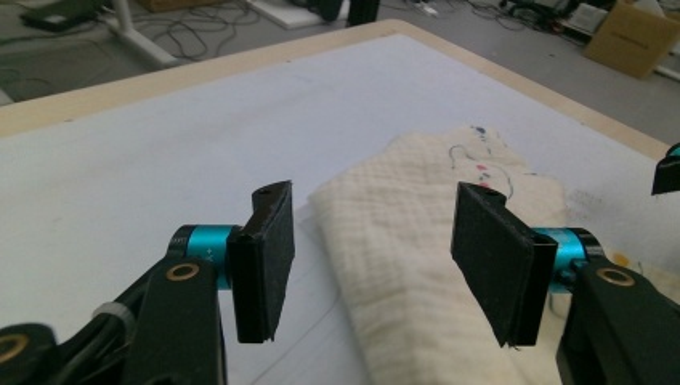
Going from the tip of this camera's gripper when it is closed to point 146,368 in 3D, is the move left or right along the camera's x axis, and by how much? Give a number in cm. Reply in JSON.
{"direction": "left", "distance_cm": 3.6}

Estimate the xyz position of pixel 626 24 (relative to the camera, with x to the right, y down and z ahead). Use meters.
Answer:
(1.880, -1.102, 2.274)

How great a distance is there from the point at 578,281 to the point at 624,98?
106.04 inches

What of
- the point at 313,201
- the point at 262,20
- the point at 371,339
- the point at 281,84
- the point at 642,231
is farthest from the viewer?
the point at 262,20

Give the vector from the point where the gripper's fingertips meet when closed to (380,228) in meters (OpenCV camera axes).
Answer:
(0.013, 0.012, 0.077)

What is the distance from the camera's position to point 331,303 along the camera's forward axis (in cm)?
18.2

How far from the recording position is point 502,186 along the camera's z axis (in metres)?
0.226

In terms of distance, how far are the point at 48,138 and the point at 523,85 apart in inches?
19.08

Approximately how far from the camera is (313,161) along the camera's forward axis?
26.0 centimetres

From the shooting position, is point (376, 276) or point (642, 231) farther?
point (642, 231)

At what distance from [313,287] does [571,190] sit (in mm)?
232

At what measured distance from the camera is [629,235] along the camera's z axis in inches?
10.09

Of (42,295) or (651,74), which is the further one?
(651,74)

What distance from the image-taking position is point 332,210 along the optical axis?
0.202 m

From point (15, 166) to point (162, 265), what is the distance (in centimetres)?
22.4

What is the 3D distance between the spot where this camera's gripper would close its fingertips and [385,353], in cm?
7.7

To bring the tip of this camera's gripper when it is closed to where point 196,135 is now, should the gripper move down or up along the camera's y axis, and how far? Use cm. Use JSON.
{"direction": "up", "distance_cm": 5.0}

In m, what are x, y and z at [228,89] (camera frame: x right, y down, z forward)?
(-0.100, -0.093, 0.312)

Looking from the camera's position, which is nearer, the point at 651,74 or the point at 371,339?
the point at 371,339

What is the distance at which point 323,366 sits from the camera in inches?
6.30

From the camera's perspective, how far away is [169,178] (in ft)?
0.742

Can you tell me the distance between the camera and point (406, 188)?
0.214m

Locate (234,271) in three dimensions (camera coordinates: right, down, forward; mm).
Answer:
(-21, 16, 71)

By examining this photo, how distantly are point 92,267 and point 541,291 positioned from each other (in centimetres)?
19.9

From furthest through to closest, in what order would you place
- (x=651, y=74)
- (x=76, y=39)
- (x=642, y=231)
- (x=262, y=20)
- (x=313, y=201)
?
(x=651, y=74) → (x=262, y=20) → (x=76, y=39) → (x=642, y=231) → (x=313, y=201)

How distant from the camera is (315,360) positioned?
0.162 metres

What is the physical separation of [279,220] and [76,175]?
20.0cm
